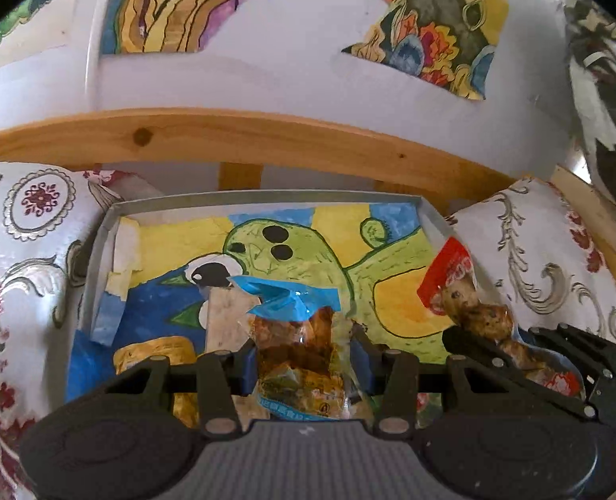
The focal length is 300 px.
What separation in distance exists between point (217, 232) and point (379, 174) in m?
0.19

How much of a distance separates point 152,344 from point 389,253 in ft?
0.79

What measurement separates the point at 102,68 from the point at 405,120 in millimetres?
401

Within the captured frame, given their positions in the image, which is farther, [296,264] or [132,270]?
[296,264]

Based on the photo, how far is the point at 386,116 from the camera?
0.36 meters

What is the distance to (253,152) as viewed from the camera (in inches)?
11.35

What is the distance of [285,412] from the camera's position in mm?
125

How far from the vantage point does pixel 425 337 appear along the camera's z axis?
9.30 inches

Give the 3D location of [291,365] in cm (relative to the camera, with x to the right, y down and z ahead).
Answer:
(-0.8, 5.4, 13.1)

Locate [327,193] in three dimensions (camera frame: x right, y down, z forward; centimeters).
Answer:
(2.1, -6.1, 31.0)

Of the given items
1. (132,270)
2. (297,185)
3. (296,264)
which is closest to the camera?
(132,270)

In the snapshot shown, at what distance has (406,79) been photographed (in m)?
0.33

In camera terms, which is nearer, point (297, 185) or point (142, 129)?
point (142, 129)

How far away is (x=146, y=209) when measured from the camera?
252 mm

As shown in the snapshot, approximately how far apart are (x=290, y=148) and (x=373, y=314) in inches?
7.24

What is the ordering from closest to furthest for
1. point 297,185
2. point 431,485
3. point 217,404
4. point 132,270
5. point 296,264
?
point 431,485 → point 217,404 → point 132,270 → point 296,264 → point 297,185

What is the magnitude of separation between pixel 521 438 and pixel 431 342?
204 millimetres

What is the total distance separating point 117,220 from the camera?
235 mm

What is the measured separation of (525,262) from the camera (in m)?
0.26

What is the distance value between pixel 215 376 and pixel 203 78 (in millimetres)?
328

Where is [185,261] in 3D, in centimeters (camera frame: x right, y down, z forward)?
(-10.8, 0.9, 24.5)

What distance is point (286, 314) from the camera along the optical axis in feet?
0.44

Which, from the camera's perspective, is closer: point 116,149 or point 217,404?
point 217,404
